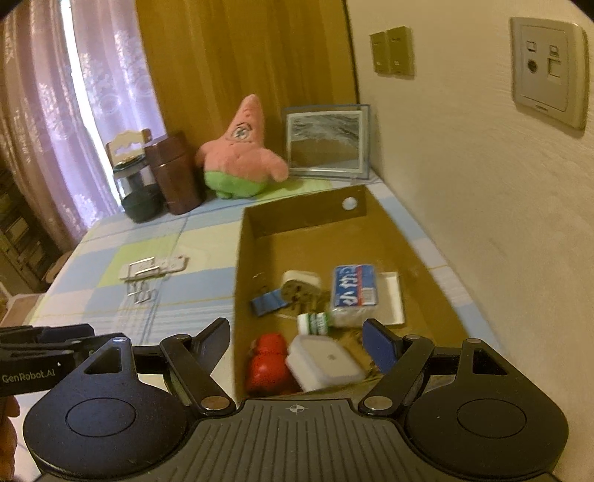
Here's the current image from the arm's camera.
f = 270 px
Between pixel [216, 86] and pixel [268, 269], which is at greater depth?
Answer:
Pixel [216, 86].
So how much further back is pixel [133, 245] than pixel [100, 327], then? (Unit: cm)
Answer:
19.2 cm.
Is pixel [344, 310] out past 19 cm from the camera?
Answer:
Yes.
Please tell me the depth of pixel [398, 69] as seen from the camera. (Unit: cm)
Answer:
36.0 cm.
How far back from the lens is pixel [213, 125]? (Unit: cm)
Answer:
61.9 cm.
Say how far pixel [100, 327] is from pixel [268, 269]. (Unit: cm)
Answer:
31.2 cm.
